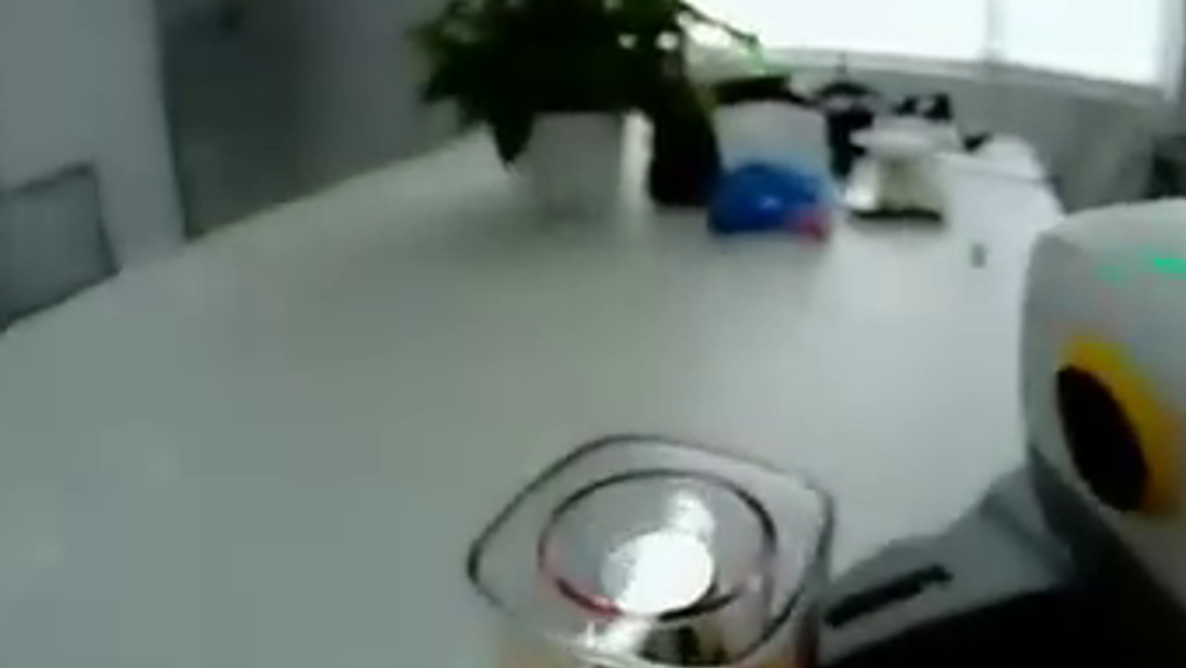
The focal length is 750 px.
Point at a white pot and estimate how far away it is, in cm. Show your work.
Position in the image: (572, 162)
Endpoints: (570, 113), (570, 215)
Size in pixels = 215 - 113 = 102 px
Physical size: about 11.6 cm
Distance = focal length * physical size / size in pixels = 750 * 11.6 / 102 = 85.3 cm
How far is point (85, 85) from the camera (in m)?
1.837
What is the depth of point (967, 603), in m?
0.127
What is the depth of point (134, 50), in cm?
197.0
